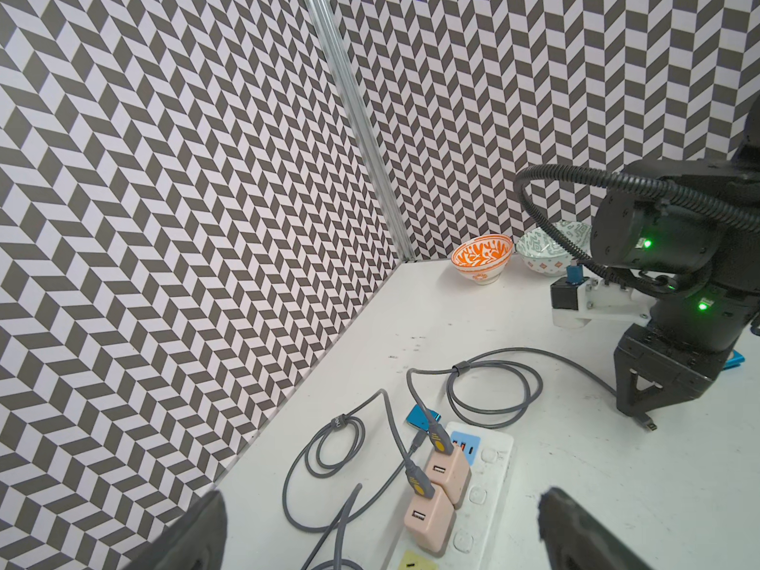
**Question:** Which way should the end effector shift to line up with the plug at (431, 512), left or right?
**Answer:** right

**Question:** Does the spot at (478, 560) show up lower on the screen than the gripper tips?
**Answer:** yes

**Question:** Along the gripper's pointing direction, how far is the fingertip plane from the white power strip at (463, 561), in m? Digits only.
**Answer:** 0.105

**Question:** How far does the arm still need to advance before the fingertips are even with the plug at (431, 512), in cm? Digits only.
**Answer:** 12.3

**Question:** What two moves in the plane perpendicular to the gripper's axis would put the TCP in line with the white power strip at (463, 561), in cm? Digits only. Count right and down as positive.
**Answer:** +8.4, +22.9

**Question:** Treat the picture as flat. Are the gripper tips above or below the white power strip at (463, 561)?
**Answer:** above

